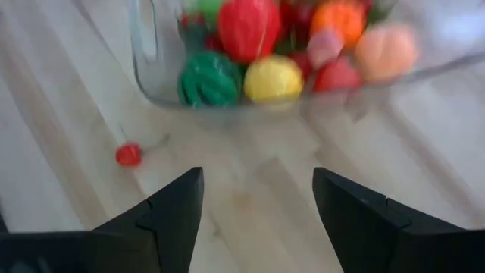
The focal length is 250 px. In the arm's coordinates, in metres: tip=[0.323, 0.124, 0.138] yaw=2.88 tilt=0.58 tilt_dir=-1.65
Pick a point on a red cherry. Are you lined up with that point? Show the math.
Red cherry: pixel (129, 152)
Going straight down, the gripper lands at: (268, 184)
Offset right in the picture: about -0.136 m
Offset up in the picture: about 0.030 m
Picture right, in the arm's axes = (cos(yaw), sin(yaw)) = (cos(2.88), sin(2.88)) = (-0.966, 0.259)
Picture up, in the arm's axes = (-sin(yaw), cos(yaw)) = (-0.259, -0.966)
Move = offset right * picture right + offset up * picture up = -0.136 * (-0.966, 0.259) + 0.030 * (-0.259, -0.966) = (0.124, -0.064) m
Goal = tip + move = (0.323, 0.124) + (0.124, -0.064) = (0.447, 0.060) m
Distance to move = sqrt(0.124^2 + (-0.064)^2) = 0.140 m
Lined up (within 0.02 m)? 0.140 >= 0.02, so no
